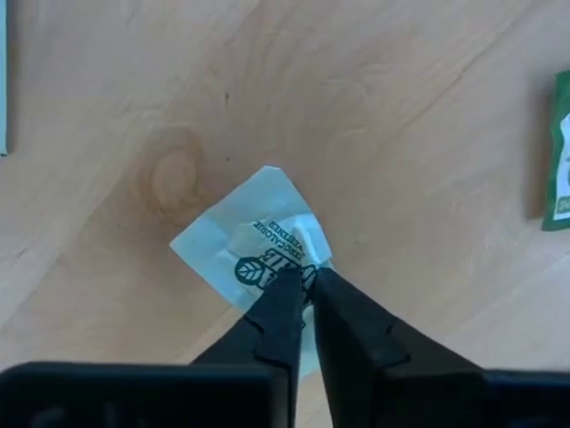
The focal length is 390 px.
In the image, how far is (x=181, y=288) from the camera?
9.6cm

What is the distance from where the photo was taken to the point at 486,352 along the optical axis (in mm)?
107

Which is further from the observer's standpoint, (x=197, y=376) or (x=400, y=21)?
(x=400, y=21)

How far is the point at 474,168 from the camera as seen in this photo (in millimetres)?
89

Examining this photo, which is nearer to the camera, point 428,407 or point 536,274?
point 428,407

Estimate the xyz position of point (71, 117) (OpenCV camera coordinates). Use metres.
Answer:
(-0.047, -0.021, 0.081)

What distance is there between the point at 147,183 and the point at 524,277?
3.73 inches

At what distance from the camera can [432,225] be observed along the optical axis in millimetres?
93

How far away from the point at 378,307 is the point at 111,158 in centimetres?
6.7

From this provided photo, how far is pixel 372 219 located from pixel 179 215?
4.5 cm

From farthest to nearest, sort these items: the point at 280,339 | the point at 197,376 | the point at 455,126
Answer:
1. the point at 455,126
2. the point at 280,339
3. the point at 197,376

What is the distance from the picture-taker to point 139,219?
0.090m

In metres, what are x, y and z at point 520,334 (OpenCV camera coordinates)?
(0.062, 0.032, 0.106)

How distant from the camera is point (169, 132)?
0.272 ft

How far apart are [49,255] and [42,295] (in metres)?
0.013

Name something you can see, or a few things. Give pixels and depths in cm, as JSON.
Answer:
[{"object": "table", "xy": [410, 131], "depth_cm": 8.5}]

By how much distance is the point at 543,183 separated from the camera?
0.298 feet

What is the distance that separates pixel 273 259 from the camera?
96mm
